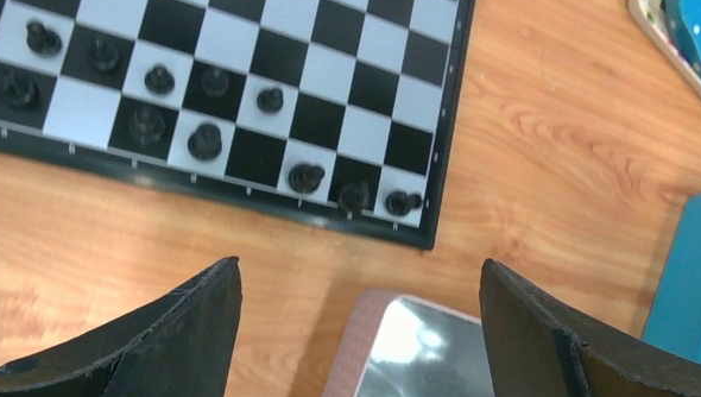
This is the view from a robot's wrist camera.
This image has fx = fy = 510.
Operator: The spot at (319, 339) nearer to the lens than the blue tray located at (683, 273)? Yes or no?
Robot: Yes
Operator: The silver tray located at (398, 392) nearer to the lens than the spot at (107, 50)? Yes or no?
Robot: No
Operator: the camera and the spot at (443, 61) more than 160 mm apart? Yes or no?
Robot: Yes
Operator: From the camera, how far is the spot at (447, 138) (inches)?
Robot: About 13.7 in
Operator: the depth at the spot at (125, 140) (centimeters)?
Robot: About 28.3 cm
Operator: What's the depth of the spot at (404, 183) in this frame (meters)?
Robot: About 0.336 m
